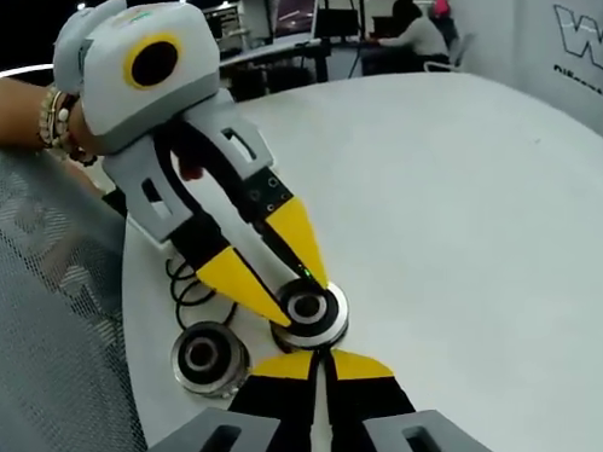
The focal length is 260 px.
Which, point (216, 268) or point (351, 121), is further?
point (351, 121)

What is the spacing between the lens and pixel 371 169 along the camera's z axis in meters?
0.245

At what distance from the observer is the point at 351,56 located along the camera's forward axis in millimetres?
1687

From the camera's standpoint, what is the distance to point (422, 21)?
134.3 cm

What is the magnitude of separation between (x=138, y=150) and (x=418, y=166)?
0.248 meters

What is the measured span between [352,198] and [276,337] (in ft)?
0.439

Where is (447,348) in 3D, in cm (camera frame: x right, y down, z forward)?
(7.8, 6.8, 11.1)

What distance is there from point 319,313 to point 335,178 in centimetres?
15.1

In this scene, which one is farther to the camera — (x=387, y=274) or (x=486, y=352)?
(x=387, y=274)

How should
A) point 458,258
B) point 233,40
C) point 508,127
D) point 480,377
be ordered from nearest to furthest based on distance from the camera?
point 480,377 < point 458,258 < point 508,127 < point 233,40

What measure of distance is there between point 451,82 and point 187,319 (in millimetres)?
832

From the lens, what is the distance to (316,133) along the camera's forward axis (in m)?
0.328

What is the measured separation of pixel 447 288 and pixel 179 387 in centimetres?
17.3

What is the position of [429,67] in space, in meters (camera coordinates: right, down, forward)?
(0.946, -1.216, 1.485)

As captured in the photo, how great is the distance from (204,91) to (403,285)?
0.163 m

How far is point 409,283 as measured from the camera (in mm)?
147

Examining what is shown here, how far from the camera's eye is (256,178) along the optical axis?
0.126 m

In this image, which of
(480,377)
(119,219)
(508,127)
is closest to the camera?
(480,377)

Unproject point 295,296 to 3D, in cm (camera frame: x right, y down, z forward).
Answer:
(-0.3, 3.7, 12.9)

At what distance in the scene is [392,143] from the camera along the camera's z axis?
0.286m

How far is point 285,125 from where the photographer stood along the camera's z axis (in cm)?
36.4

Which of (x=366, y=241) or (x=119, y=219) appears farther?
(x=119, y=219)

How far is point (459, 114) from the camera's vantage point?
0.361 meters
